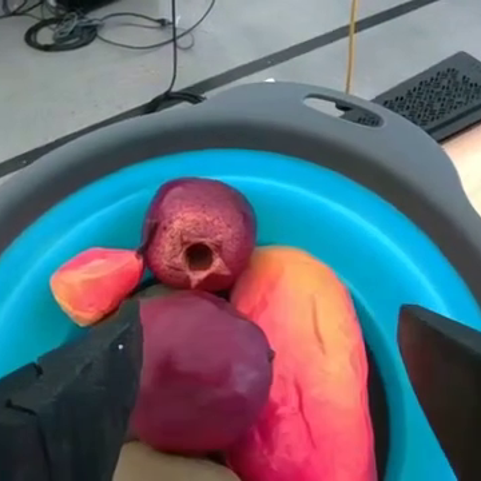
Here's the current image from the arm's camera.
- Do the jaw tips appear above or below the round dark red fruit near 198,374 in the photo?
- above
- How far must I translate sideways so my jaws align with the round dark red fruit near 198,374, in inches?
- 0.7 inches to the left
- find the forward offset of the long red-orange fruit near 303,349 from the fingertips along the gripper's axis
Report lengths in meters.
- 0.029 meters
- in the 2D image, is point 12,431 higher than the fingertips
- no
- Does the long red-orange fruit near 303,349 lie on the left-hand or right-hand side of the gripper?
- right
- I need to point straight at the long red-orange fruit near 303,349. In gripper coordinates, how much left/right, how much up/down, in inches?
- 0.6 inches to the right, then 1.1 inches down
